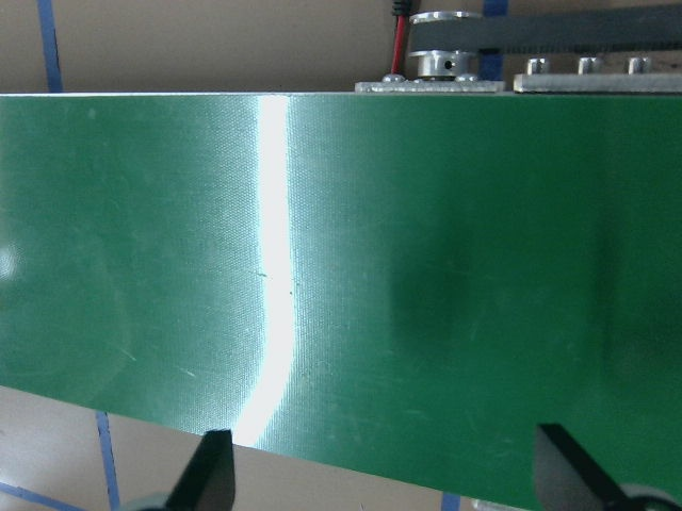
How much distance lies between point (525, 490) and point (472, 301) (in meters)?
0.075

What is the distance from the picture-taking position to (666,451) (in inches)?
6.57

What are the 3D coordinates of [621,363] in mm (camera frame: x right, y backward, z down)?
(92, -165, 37)

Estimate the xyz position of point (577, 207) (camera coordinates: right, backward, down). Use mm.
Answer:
(73, -157, -15)

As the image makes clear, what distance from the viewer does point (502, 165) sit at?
16.0cm

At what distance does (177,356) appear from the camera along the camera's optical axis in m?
0.221

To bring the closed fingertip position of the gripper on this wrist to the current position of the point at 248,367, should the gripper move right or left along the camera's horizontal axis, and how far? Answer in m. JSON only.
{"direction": "left", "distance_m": 0.053}

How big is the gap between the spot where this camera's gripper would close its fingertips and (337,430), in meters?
0.048

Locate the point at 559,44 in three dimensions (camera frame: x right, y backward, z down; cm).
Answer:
(6.7, -15.4, -6.5)

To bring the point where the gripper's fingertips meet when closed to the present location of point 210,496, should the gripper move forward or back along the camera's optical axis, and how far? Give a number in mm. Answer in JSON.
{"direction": "back", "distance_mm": 40}

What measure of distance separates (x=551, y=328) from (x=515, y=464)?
0.055m

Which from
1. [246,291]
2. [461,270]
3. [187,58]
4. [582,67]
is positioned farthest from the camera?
[187,58]

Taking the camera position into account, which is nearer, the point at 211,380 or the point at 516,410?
the point at 516,410

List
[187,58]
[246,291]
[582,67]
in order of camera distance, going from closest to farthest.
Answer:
[582,67] → [246,291] → [187,58]

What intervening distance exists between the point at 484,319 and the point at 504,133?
0.065 m

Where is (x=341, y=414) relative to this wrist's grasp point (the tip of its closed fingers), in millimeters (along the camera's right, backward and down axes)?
(-13, -42, 6)

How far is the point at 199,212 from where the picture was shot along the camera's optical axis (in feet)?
0.656

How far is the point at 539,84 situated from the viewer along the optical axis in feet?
0.486

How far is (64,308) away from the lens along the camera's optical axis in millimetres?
236

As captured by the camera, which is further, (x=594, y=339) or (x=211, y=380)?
(x=211, y=380)

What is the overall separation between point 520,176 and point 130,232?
160mm

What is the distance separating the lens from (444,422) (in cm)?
18.8

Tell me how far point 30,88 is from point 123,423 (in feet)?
0.743

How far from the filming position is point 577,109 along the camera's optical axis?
0.489ft

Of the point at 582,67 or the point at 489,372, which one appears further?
the point at 489,372

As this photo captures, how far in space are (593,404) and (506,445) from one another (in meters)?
0.035

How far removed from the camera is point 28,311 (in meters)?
0.244
